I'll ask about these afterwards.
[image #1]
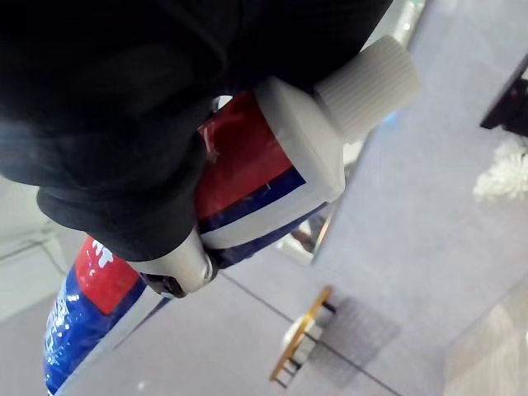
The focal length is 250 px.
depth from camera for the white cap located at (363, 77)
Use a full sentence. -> The camera sees the white cap located at (363, 77) at a depth of 7.0 cm.
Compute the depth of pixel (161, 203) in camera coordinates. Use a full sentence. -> From where the picture was taken, pixel (161, 203) is about 6.7 cm away.
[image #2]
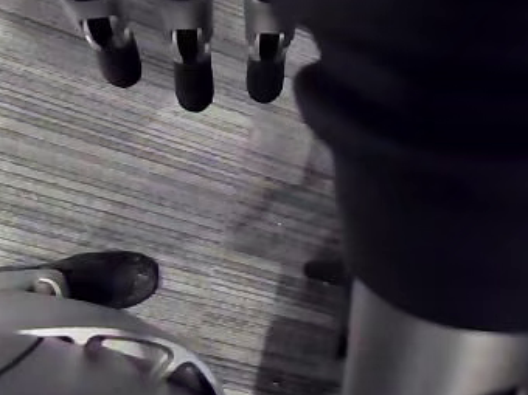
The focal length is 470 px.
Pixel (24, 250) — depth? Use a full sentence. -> From the lens, pixel (24, 250) is about 50.8 cm away.
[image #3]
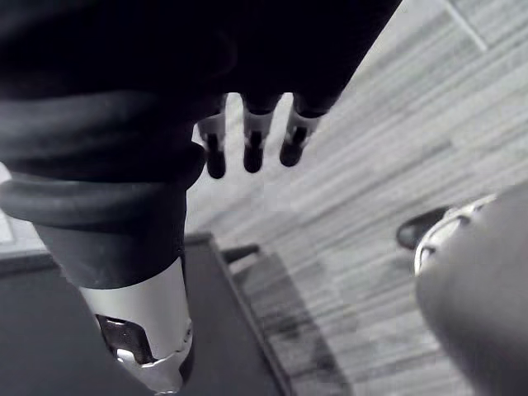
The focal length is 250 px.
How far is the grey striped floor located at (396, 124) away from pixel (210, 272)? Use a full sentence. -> The segment joining the grey striped floor located at (396, 124) and pixel (210, 272) has a length of 46.1 cm.
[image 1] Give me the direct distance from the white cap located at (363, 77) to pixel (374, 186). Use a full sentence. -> From the white cap located at (363, 77) to pixel (374, 186) it is 44.1 cm.
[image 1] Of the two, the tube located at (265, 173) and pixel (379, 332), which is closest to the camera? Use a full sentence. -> Depth-wise, of the tube located at (265, 173) and pixel (379, 332), the nearer is the tube located at (265, 173).
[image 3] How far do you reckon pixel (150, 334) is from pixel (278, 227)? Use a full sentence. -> The straight-line distance between pixel (150, 334) and pixel (278, 227) is 54.5 cm.
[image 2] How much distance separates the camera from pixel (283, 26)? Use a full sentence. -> The z-distance from the camera to pixel (283, 26) is 14.9 cm.
